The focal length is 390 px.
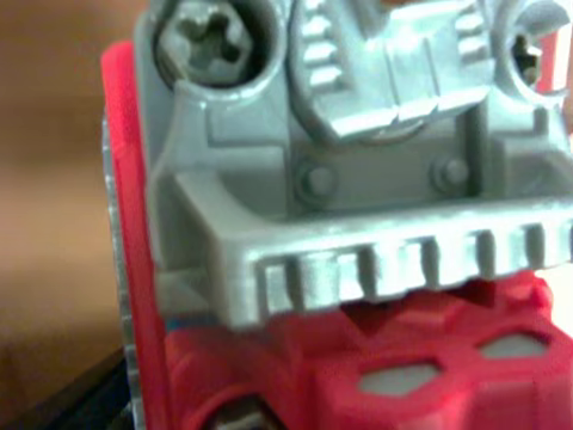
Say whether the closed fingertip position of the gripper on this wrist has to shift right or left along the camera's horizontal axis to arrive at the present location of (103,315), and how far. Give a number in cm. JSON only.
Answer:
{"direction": "left", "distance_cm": 8.8}

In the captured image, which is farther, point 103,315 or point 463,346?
point 103,315

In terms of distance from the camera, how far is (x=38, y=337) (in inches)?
7.19

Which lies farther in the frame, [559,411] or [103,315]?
[103,315]

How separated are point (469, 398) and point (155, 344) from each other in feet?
0.158

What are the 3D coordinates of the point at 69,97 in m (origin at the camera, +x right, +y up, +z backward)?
(-0.085, 0.046, -0.153)

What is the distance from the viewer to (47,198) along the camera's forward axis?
16.6 cm

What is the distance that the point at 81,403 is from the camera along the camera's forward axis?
66 mm

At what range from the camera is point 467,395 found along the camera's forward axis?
4.8 cm

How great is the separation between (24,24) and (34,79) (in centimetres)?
1.9

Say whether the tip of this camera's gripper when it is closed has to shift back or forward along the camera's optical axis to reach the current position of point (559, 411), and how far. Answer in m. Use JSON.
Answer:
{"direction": "back", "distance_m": 0.044}

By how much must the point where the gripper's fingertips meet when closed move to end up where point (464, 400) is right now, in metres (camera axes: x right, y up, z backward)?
(0.020, 0.011, 0.047)

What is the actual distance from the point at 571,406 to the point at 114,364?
0.078 metres

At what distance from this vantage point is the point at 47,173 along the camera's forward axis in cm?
16.3

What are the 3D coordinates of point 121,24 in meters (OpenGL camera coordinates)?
(-0.062, 0.072, -0.147)

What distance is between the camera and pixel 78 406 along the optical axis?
6.5 centimetres

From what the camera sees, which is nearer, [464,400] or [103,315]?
[464,400]

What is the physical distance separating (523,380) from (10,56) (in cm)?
18.6

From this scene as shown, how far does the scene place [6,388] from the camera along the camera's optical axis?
0.595ft

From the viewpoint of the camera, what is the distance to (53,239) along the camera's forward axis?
17.1 cm

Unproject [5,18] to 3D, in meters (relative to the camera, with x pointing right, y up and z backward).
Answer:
(-0.103, 0.072, -0.144)

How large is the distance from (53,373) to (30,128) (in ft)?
0.377

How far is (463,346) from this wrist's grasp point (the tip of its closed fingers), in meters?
0.048

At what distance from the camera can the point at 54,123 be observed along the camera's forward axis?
15.6 cm

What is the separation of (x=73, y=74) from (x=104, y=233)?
6.5 cm
